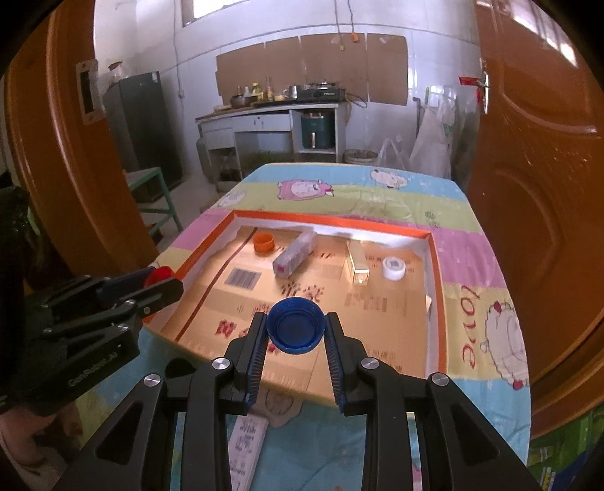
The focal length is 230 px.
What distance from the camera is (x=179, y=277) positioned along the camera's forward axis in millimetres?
266

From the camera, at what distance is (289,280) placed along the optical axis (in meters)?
0.272

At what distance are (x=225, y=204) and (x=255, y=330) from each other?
1.325ft

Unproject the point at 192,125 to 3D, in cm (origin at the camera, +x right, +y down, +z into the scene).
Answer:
(-122.3, -155.2, 219.0)

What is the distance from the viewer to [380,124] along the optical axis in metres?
1.628

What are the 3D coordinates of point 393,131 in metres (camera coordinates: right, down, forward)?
(0.801, -1.068, 1.626)

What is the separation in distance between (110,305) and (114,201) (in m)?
0.202

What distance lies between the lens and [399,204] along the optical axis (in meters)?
0.399

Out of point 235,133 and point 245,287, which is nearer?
point 245,287

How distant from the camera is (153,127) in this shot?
1.939 metres

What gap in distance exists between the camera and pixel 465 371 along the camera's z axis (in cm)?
16.4

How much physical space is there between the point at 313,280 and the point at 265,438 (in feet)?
0.582

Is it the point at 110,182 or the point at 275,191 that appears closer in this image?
the point at 110,182

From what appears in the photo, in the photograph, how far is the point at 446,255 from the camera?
288 millimetres

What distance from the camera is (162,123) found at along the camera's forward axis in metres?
2.021

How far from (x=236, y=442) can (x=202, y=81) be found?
2.810 meters

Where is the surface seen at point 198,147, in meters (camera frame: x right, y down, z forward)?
(-1.015, -1.139, 2.041)

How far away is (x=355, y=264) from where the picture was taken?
0.257m

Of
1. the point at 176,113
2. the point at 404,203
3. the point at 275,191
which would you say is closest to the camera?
the point at 404,203

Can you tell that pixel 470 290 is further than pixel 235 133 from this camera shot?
No

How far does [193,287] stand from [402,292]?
0.253 metres

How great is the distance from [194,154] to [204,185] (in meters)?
0.518

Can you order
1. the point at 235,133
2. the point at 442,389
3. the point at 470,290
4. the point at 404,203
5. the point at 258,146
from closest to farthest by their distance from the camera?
the point at 442,389
the point at 470,290
the point at 404,203
the point at 235,133
the point at 258,146
